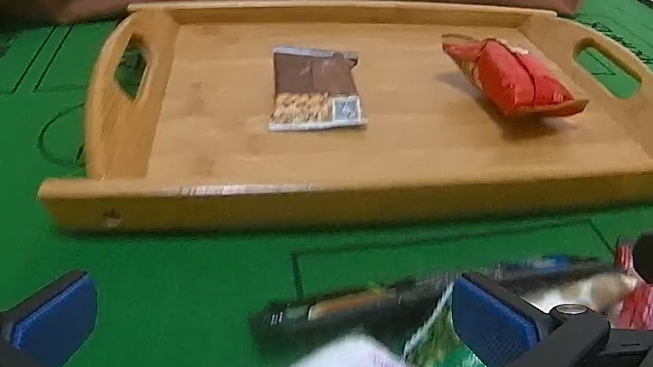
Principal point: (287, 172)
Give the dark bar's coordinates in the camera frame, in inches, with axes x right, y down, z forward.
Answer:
(1.8, 2.2, 7.7)
